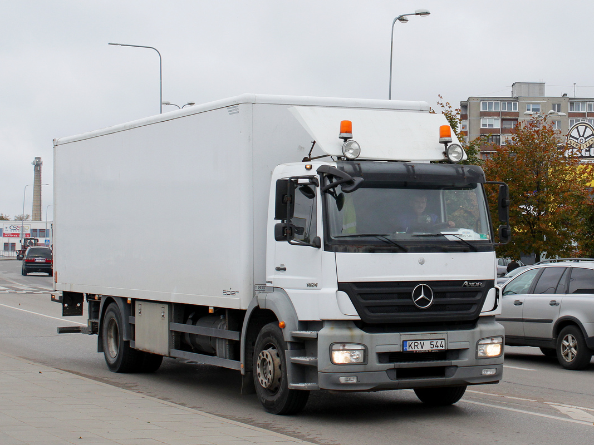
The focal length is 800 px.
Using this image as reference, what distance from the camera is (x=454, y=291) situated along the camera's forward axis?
7.64 m

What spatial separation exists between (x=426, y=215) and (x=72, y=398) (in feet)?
13.8

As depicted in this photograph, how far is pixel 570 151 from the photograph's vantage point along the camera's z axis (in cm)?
3047

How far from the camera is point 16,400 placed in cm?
826

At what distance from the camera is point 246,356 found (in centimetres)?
838

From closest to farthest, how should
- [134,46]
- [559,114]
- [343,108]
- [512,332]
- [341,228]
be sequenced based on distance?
[341,228] → [343,108] → [512,332] → [134,46] → [559,114]

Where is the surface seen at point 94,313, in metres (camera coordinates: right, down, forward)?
(-3.13, 1.41, 12.39)

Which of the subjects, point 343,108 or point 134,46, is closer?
point 343,108

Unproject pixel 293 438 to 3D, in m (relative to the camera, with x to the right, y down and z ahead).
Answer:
(-0.03, 1.77, 6.53)

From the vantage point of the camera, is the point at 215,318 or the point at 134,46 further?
the point at 134,46

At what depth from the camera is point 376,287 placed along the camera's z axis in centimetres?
736

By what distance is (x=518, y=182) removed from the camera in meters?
28.6

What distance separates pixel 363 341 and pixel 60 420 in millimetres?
2821

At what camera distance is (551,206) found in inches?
1112

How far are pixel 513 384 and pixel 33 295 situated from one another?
23848 mm

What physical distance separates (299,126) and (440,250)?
207cm

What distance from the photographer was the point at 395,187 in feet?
25.1

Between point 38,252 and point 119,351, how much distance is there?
127 ft

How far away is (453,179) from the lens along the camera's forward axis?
7940 mm

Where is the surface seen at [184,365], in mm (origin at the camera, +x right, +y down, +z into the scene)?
(-1762, 2238, 12528)

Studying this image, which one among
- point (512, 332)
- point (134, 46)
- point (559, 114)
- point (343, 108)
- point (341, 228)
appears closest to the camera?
point (341, 228)

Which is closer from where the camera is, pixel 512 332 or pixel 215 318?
pixel 215 318

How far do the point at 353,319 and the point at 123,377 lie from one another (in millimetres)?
4983
